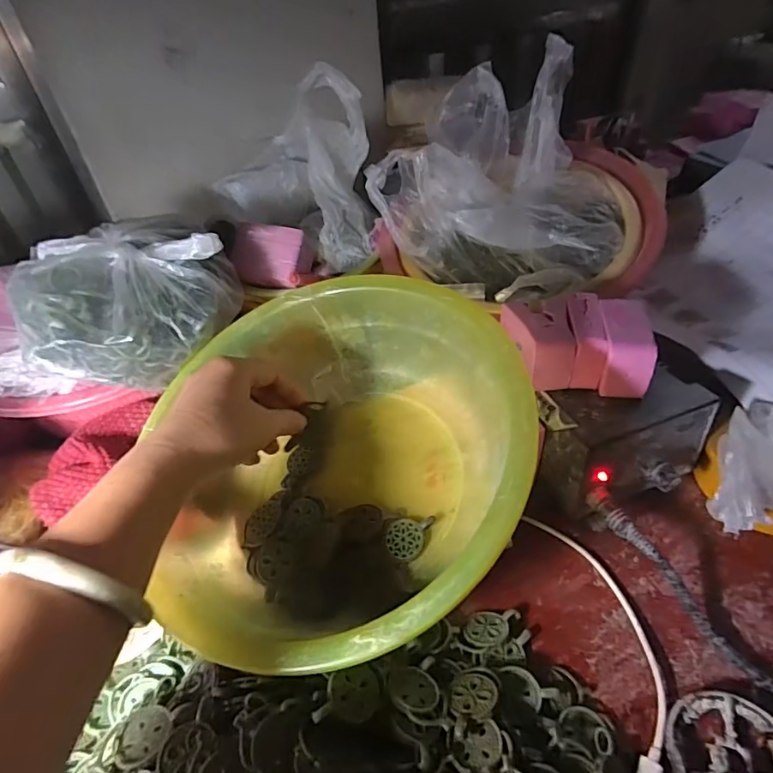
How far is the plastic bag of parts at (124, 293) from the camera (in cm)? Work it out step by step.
Edge pixels: (7, 300), (243, 300)
Physical span ~ 18.4 cm
Apparent span = 243 - 7 = 236 px
Focal length ~ 490 px
Depth = focal length * physical span / apparent span = 490 * 18.4 / 236 = 38.2 cm
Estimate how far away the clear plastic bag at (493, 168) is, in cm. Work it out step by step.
Edge pixels: (479, 64), (548, 296)
Physical span ~ 22.9 cm
Apparent span = sqrt((548 - 479)**2 + (296 - 64)**2) = 242 px
Depth = focal length * physical span / apparent span = 490 * 22.9 / 242 = 46.4 cm
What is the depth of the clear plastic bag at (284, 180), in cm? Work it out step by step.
Edge pixels: (348, 78), (232, 217)
Physical span ~ 19.0 cm
Apparent span = sqrt((348 - 232)**2 + (217 - 78)**2) = 181 px
Depth = focal length * physical span / apparent span = 490 * 19.0 / 181 = 51.4 cm
